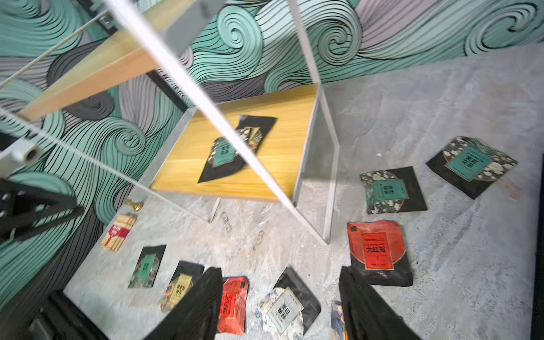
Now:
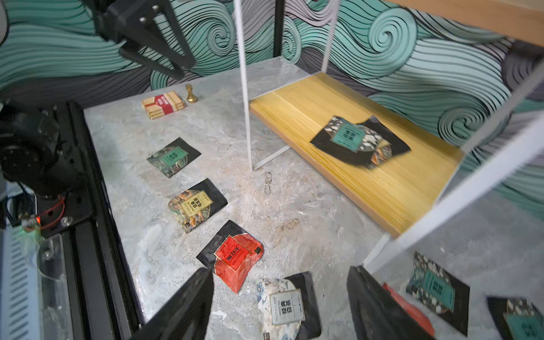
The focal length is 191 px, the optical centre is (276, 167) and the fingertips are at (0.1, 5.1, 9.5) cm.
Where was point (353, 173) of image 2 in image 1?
[240, 178]
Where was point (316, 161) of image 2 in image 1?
[210, 193]
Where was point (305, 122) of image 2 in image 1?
[194, 166]
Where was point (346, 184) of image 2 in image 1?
[238, 193]
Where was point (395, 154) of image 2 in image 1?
[266, 132]
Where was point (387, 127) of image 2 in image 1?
[254, 115]
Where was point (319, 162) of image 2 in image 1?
[212, 192]
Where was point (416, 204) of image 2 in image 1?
[293, 163]
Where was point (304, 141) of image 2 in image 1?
[196, 184]
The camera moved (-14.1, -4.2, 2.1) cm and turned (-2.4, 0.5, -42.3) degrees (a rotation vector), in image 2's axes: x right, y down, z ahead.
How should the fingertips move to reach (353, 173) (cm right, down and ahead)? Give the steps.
In image 1: (240, 178)
Lens distortion: small
With the camera's turn undone = (240, 178) rotated by (2.4, -0.5, 42.3) degrees = (243, 143)
Shift in x = 243 - 353 = -110 px
Pixels from centre = 243 - 276 = -33 px
Depth = (focal length · move right - pixels from centre · move ahead) / shift = (191 · (-14.1) - (-33) · 2.1) / (-110) = (-2693.1 - (-69.3)) / (-110) = -2623.8 / (-110) = 23.9 cm
Right of the camera = (x - centre x) · depth / focal length = (353 - 276) · 23.9 / 191 = 9.6 cm
Down from the camera = (y - centre y) · depth / focal length = (173 - 167) · 23.9 / 191 = 0.8 cm
From the fingertips = (right, down, depth) - fingertips = (9.6, 0.8, 23.9) - (0.1, 5.1, 9.5) = (9.5, -4.3, 14.4) cm
Between the fingers? no
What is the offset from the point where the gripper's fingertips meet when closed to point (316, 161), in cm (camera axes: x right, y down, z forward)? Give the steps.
In image 1: (210, 193)
Lens distortion: small
With the camera's turn undone = (210, 193) rotated by (2.4, -0.5, 42.3) degrees = (211, 134)
Shift in x = 211 - 316 = -105 px
Pixels from centre = 211 - 276 = -65 px
Depth = (focal length · move right - pixels from centre · move ahead) / shift = (191 · (-14.1) - (-65) · 2.1) / (-105) = (-2693.1 - (-136.5)) / (-105) = -2556.6 / (-105) = 24.3 cm
Right of the camera = (x - centre x) · depth / focal length = (316 - 276) · 24.3 / 191 = 5.1 cm
Down from the camera = (y - centre y) · depth / focal length = (161 - 167) · 24.3 / 191 = -0.8 cm
From the fingertips = (right, down, depth) - fingertips = (5.1, -0.8, 24.3) - (0.1, 5.1, 9.5) = (5.0, -5.9, 14.8) cm
Between the fingers? no
